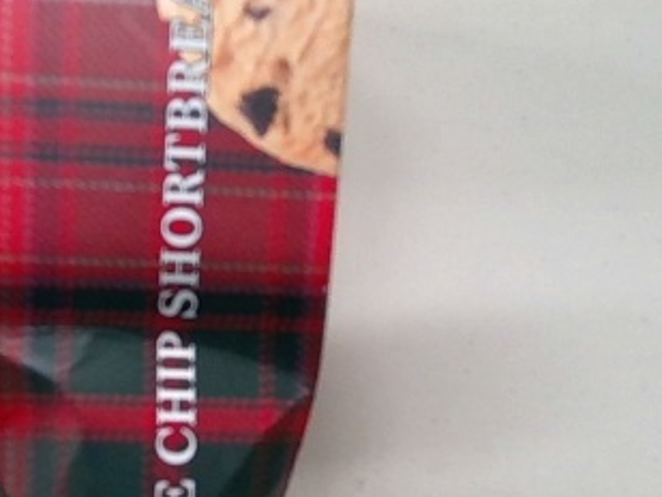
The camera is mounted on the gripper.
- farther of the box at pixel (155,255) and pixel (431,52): pixel (431,52)
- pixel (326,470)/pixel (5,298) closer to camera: pixel (5,298)
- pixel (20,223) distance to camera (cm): 8
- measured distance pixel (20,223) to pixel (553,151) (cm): 15
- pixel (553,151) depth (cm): 20
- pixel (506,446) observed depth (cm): 20
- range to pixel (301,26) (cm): 8
